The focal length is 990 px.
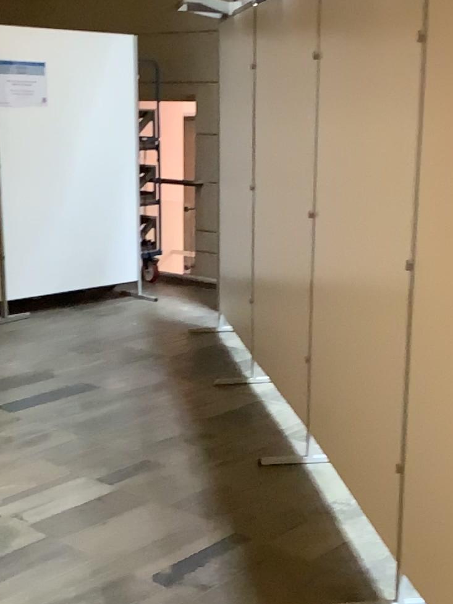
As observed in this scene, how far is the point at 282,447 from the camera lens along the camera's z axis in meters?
4.32

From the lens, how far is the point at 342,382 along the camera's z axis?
3.49 meters

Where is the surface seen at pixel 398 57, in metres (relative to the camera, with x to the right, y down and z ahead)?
(0.49, -0.69, 2.82)

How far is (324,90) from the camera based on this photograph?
3.69 m

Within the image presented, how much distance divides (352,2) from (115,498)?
1980mm

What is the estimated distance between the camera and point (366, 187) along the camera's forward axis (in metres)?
3.17

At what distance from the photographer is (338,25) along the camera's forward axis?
11.4 ft

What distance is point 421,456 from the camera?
2.69 meters

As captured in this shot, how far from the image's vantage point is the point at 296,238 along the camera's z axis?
166 inches

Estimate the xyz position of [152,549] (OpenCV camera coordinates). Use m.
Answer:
(-0.25, 0.84, 3.31)

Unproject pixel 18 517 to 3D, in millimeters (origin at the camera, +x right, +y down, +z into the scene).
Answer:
(-757, 783, 3558)

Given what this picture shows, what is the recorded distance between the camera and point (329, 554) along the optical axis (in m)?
3.28

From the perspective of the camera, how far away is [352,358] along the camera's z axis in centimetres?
337
